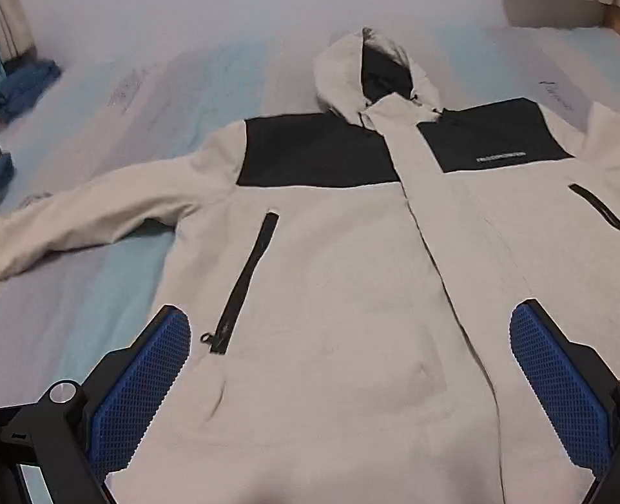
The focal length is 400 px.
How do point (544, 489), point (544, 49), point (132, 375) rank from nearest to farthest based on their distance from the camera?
point (132, 375) → point (544, 489) → point (544, 49)

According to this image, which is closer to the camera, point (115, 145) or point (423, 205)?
point (423, 205)

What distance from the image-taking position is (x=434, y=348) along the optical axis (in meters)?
0.274

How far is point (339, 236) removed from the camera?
41.5cm

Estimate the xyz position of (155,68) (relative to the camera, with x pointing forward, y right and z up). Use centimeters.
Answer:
(95.7, -44.2, 48.9)

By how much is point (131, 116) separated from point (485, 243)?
2.486 ft

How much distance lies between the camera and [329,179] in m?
0.503

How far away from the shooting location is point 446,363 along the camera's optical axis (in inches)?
10.33

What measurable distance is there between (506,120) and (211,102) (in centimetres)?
58.3

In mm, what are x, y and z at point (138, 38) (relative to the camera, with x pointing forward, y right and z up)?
(993, -537, 616)

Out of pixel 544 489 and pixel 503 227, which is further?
pixel 503 227

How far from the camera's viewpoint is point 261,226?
43.9 cm

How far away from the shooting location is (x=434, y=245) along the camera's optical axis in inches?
14.84

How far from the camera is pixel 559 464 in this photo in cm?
19.2

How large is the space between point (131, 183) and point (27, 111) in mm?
825

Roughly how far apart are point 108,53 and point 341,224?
1.064 metres

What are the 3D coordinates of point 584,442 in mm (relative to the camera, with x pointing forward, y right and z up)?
(63, 56, -43)

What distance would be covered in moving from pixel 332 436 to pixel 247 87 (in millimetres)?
771

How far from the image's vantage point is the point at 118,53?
1.022 metres

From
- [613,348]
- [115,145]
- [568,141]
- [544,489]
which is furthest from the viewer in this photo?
[115,145]

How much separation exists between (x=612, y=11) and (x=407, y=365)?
4.496ft

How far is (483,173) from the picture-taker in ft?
1.568

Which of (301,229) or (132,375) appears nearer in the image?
(132,375)
